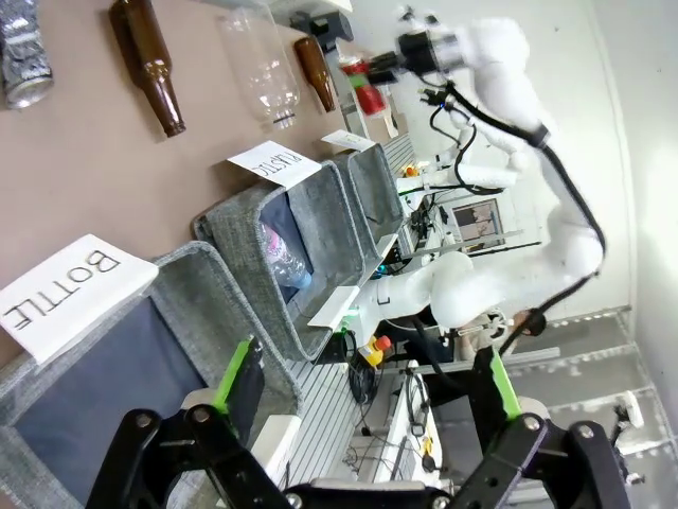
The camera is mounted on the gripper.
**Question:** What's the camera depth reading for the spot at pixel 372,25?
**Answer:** 2883 mm

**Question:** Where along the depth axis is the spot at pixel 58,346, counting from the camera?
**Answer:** 192 mm

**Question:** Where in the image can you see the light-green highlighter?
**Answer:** Light-green highlighter not visible

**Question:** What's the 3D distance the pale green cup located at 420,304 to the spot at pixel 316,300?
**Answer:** Not found

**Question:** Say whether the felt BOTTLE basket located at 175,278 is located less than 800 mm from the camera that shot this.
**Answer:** Yes

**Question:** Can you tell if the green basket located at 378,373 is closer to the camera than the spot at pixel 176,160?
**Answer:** Green basket not found

